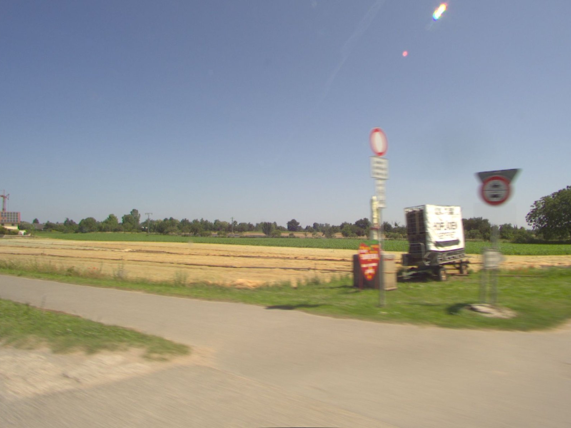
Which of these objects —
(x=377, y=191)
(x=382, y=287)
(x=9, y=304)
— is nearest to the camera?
(x=377, y=191)

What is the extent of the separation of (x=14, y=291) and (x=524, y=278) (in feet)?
57.4

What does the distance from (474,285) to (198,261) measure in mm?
20628

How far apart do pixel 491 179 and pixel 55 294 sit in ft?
35.1

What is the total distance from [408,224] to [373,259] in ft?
16.1

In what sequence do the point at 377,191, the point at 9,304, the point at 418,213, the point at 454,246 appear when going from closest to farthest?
the point at 377,191 < the point at 9,304 < the point at 418,213 < the point at 454,246

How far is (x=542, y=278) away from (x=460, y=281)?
3.23m

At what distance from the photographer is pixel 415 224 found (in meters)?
14.5

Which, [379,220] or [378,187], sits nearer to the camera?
[378,187]

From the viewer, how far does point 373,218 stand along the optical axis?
1171 cm

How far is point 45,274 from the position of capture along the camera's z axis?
14424mm

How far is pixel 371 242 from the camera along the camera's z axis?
10.5m

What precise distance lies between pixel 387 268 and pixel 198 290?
5.90 meters

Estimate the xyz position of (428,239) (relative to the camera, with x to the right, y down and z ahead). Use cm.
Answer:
(578, 100, 1393)

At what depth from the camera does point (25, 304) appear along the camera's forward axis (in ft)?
23.5

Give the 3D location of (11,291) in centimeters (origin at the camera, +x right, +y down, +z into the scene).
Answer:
(-771, 210, 1016)

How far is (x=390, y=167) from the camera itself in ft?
24.0

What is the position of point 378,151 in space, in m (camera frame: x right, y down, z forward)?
(1.94, -1.25, 7.22)

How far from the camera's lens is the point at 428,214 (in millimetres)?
14021

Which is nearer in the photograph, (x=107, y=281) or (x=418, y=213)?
(x=107, y=281)

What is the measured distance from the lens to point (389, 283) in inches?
438

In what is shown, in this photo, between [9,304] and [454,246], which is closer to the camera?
[9,304]

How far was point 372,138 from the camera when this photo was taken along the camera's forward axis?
7111 mm
